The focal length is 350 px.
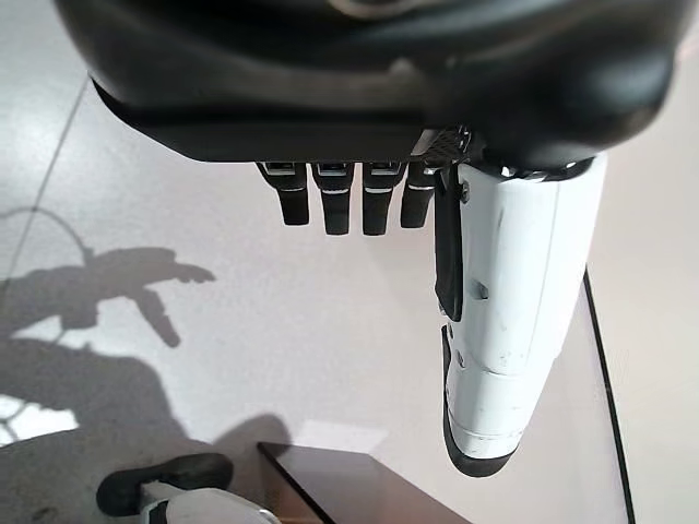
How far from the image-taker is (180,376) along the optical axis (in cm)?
60.5

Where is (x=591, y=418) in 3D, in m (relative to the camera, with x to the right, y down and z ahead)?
(0.914, 0.630, 1.386)

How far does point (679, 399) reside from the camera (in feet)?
4.155

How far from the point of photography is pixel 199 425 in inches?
23.77

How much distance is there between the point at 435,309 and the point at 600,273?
80.9 cm

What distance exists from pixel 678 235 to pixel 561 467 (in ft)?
2.908

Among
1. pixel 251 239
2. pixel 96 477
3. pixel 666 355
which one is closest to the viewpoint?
pixel 96 477

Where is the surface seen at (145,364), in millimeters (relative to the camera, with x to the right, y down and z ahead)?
(-346, 173, 580)

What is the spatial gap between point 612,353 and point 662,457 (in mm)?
417

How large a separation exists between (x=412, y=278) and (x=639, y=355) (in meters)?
1.015

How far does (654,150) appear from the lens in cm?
122.1

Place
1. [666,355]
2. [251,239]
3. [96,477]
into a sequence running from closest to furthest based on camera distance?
[96,477] → [251,239] → [666,355]

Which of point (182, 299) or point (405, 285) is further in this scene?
point (405, 285)

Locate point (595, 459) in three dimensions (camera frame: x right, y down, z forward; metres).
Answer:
(0.902, 0.763, 1.340)

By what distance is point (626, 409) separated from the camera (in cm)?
138.4

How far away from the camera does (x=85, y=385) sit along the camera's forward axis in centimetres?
53.0

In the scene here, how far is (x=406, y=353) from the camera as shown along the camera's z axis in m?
0.914

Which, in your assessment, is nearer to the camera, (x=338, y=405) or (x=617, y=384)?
(x=338, y=405)

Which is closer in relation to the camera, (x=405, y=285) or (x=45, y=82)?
(x=45, y=82)

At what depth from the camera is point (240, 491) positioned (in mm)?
617

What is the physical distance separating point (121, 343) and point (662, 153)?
5.372ft

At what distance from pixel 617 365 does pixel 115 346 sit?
164.2cm

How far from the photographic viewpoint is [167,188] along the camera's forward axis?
2.151ft
